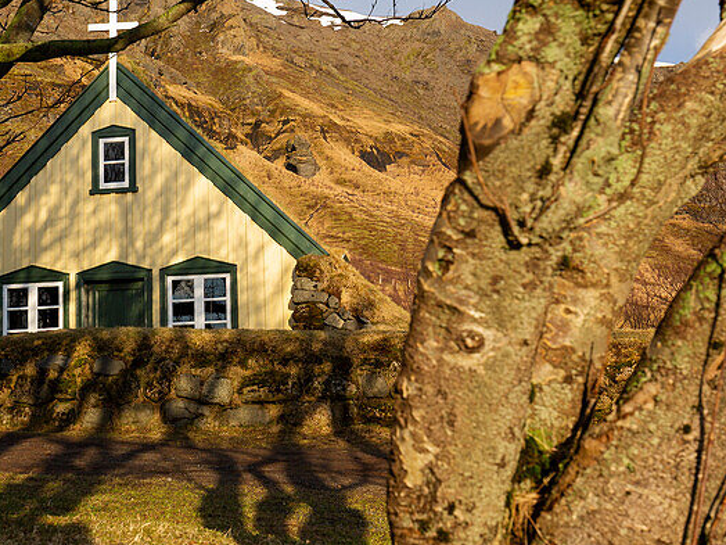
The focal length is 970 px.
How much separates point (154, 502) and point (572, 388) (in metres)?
6.11

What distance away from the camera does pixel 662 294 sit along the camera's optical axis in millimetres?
31100

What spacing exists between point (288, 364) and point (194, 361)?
1.45 metres

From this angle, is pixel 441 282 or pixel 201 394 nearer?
pixel 441 282

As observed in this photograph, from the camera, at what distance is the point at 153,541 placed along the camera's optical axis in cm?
587

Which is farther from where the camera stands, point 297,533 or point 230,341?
point 230,341

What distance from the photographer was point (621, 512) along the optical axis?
2891 mm

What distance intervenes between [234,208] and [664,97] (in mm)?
16810

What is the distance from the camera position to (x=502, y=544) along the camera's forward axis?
10.2 ft

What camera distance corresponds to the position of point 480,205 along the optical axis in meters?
2.91

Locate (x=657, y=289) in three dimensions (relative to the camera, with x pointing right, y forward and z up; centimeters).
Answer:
(1060, 3710, -54)

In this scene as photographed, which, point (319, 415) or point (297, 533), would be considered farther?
point (319, 415)

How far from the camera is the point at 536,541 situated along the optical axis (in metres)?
3.01

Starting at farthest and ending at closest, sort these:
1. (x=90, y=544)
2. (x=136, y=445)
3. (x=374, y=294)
(x=374, y=294), (x=136, y=445), (x=90, y=544)

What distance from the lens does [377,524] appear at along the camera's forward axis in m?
7.93

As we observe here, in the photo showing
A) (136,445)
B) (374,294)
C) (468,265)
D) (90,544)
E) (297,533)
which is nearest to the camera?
(468,265)

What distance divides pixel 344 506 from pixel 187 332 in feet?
23.7

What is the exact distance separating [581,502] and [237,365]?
478 inches

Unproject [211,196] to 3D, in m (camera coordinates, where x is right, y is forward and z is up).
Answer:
(-3.09, 19.51, 1.55)

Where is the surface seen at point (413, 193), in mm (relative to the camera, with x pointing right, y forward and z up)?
(3569, 71367, 5783)

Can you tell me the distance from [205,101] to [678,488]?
77.0 meters

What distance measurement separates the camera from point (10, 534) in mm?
5700

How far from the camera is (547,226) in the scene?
292 centimetres
